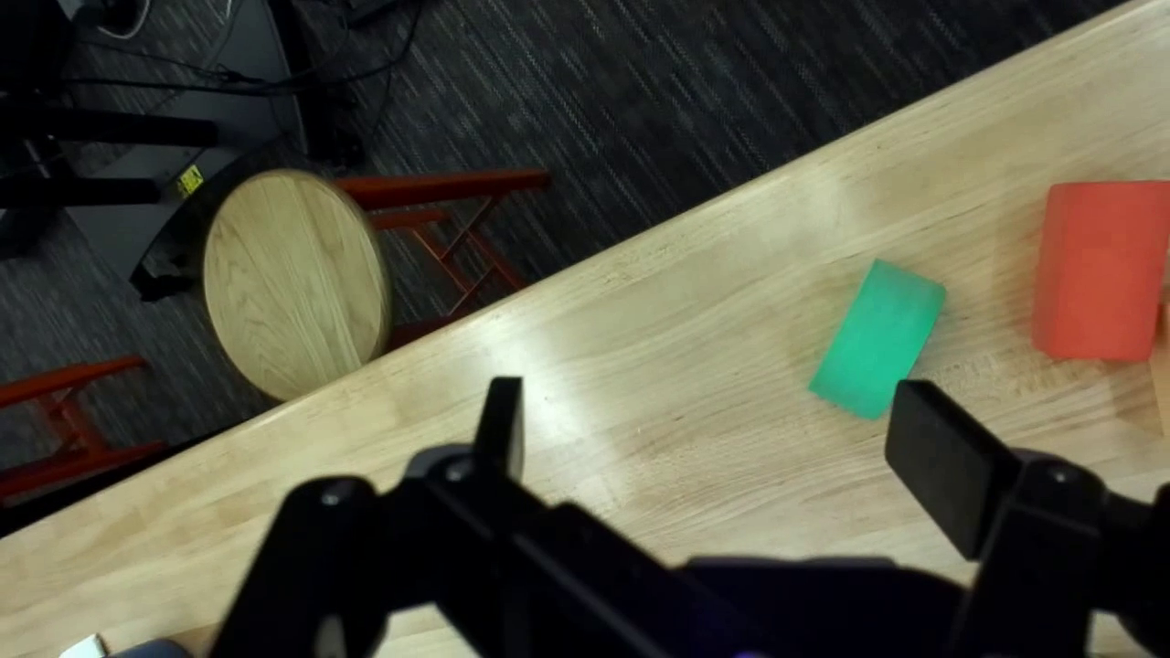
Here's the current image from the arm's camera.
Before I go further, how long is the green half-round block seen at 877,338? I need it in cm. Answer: 7.6 cm.
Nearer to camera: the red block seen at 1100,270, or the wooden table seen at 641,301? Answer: The red block.
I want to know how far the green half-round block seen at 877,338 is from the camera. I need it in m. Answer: 0.323 m.
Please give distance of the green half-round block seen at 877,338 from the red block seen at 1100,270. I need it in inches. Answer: 3.6 in.
